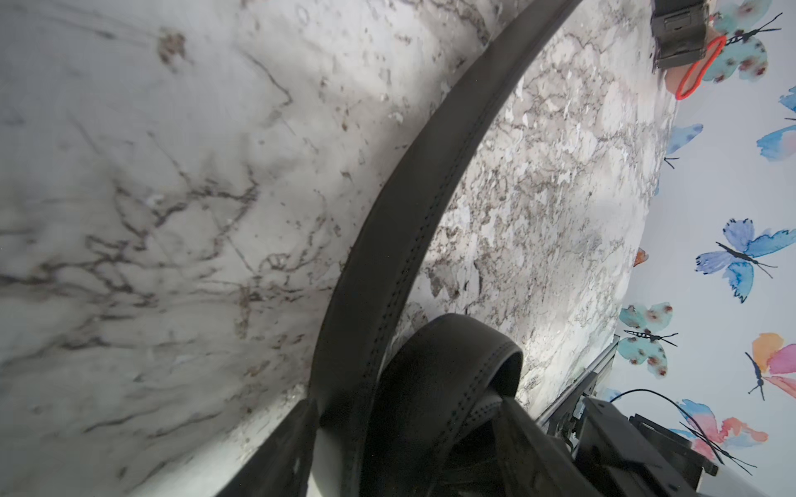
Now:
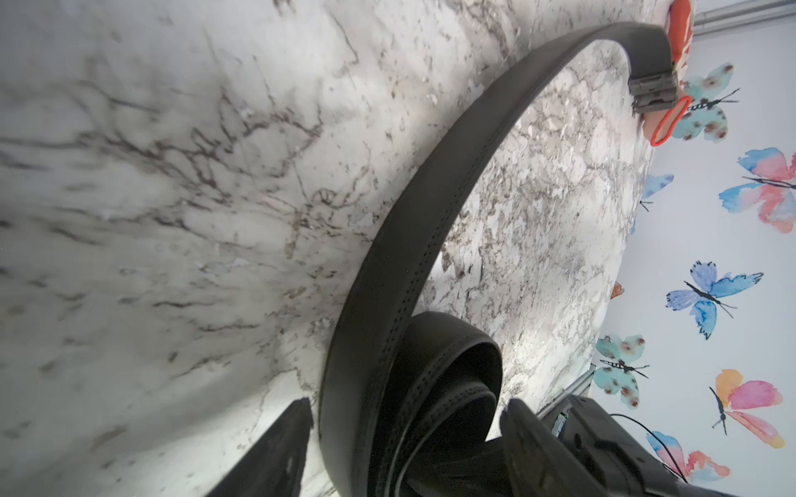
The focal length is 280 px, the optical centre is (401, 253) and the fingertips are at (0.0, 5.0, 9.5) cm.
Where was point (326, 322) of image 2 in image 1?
[301, 387]
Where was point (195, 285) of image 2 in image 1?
[131, 397]
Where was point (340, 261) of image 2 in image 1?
[308, 322]
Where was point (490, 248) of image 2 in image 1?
[487, 258]
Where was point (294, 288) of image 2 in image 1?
[256, 365]
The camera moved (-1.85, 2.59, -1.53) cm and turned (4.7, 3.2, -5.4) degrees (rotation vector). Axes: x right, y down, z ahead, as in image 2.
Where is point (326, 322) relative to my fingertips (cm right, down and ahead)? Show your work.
Same point in image 1: (301, 387)
Lens distortion: small
Without the rotation = (301, 387) rotated by (-4.7, -3.2, 5.4) degrees = (264, 408)
Disparity in y = 408 - 322 = 86 px
Pixels from centre = 408 - 253 = 155 px
Depth = (focal length * move down - pixels from centre * move ahead) / disparity = (280 * 2.59 - 155 * (-1.53)) / 86 = (725.2 - (-237.15)) / 86 = 962.35 / 86 = 11.2 cm
Right of the camera ≈ -3.0 cm
Down from the camera ≈ 2.6 cm
Offset = (right, down, depth) - fingertips = (-3.0, 2.6, 11.2) - (0.0, 5.0, 9.5) = (-3.0, -2.4, 1.7) cm
If I closed now, would that point be between the fingertips? no
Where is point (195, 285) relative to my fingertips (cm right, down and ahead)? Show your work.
Same point in image 1: (131, 397)
Lens distortion: small
Without the rotation = (131, 397) rotated by (-4.7, -3.2, 5.4) degrees = (70, 407)
Disparity in x = 70 - 195 = -125 px
Pixels from centre = 70 - 401 = -331 px
Depth = (focal length * move right - pixels from centre * move ahead) / disparity = (280 * (-1.85) - (-331) * (-1.53)) / (-125) = (-518 - 506.43) / (-125) = -1024.43 / (-125) = 8.2 cm
Right of the camera = (x - centre x) * depth / focal length = (195 - 401) * 8.2 / 280 = -6.0 cm
Down from the camera = (y - centre y) * depth / focal length = (285 - 253) * 8.2 / 280 = 0.9 cm
Offset = (right, down, depth) - fingertips = (-6.0, 0.9, 8.2) - (0.0, 5.0, 9.5) = (-6.0, -4.1, -1.3) cm
If I closed now, would that point be between the fingertips? no
